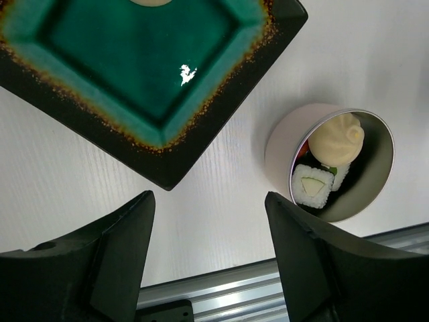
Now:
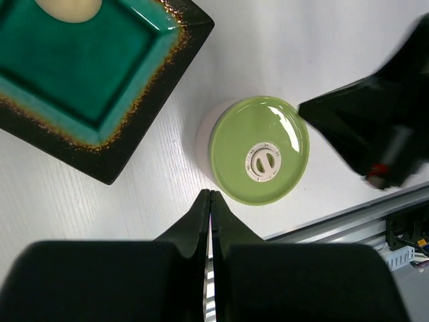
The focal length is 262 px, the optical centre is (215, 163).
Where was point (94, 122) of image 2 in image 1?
[158, 121]
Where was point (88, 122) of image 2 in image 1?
[152, 121]
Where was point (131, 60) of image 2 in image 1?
[206, 53]
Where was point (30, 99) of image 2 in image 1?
[94, 92]
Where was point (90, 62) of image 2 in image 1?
[160, 52]
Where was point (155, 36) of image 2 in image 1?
[237, 26]
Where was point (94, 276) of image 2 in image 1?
on the gripper
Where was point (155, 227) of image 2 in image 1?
[206, 231]
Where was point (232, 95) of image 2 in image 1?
[308, 99]
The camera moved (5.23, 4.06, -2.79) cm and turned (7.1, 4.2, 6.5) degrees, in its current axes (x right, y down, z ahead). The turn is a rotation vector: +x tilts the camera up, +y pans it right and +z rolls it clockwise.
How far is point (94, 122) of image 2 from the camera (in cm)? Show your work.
In image 1: (158, 121)
Lens distortion: small
Without the rotation = (158, 121) rotated by (-7.1, -4.2, -6.5) degrees = (136, 161)
Parallax in x = 136 - 94 = 42 px
Pixels from centre = 136 - 215 = -79 px
Depth = (focal length * move right - pixels from centre * move ahead) / parallax = (262 * 5.23 - (-79) * (-2.79)) / 42 = (1370.26 - 220.41) / 42 = 1149.85 / 42 = 27.4 cm
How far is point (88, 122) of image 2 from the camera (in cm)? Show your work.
In image 1: (152, 121)
Lens distortion: small
Without the rotation = (152, 121) rotated by (-7.1, -4.2, -6.5) degrees = (129, 162)
Parallax in x = 129 - 88 = 41 px
Pixels from centre = 129 - 215 = -86 px
Depth = (focal length * move right - pixels from centre * move ahead) / parallax = (262 * 5.23 - (-86) * (-2.79)) / 41 = (1370.26 - 239.94) / 41 = 1130.32 / 41 = 27.6 cm
